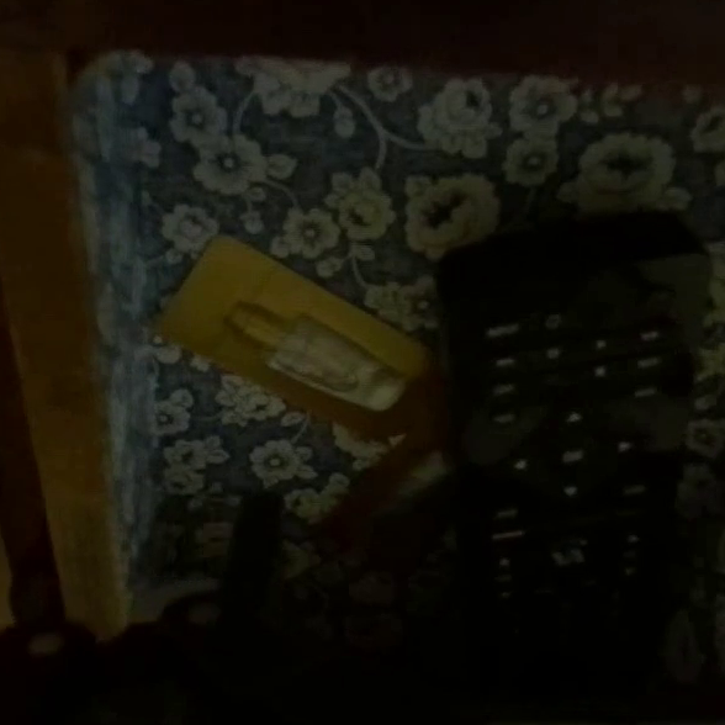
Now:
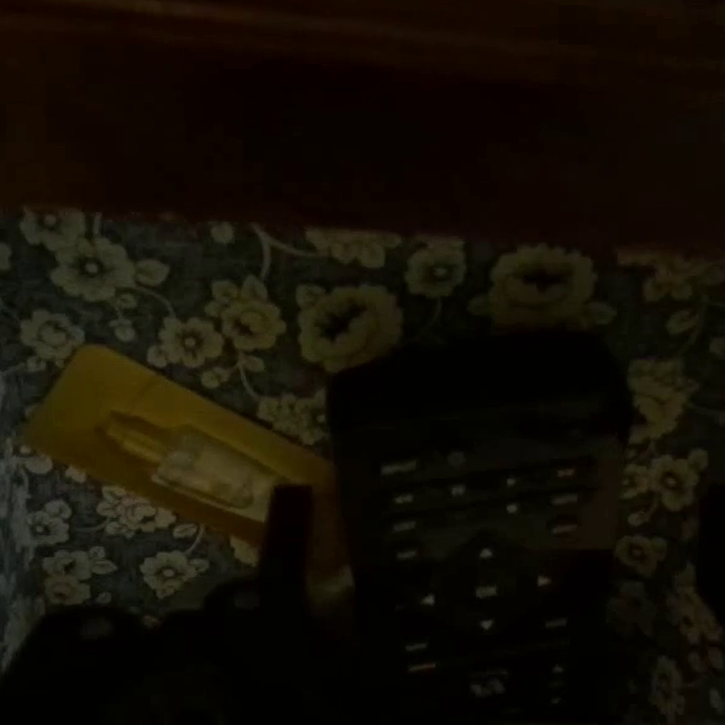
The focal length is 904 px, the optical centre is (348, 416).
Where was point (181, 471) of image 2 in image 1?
[295, 358]
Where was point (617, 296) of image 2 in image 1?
[692, 181]
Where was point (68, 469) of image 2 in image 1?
[194, 358]
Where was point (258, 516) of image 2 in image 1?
[361, 400]
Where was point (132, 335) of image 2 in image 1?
[259, 227]
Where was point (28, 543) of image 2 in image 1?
[154, 431]
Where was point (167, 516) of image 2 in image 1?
[277, 404]
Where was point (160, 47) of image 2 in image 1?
out of view
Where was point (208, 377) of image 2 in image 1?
[324, 267]
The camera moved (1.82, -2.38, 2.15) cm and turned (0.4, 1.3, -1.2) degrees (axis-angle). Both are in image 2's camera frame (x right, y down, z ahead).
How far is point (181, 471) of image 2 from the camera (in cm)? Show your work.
Same point in image 1: (295, 358)
Lens distortion: small
With the camera's turn undone = (295, 358) rotated by (-0.4, -1.3, 1.2) degrees = (276, 363)
Disparity in y = 363 - 471 = -108 px
Pixels from centre = 363 - 416 = -53 px
Depth = (focal length × move down - pixels from centre × move ahead) / disparity = (904 × (-2.38) - (-53) × 2.15) / (-108) = (-2151.52 - (-113.95)) / (-108) = -2037.57 / (-108) = 18.9 cm
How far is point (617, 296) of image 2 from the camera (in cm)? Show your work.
Same point in image 1: (692, 181)
Lens distortion: small
With the camera's turn undone = (692, 181) rotated by (-0.4, -1.3, 1.2) degrees = (673, 197)
Disparity in y = 197 - 296 = -99 px
Pixels from centre = 197 - 416 = -219 px
Depth = (focal length × move down - pixels from centre × move ahead) / disparity = (904 × (-2.38) - (-219) × 2.15) / (-99) = (-2151.52 - (-470.85)) / (-99) = -1680.67 / (-99) = 17.0 cm
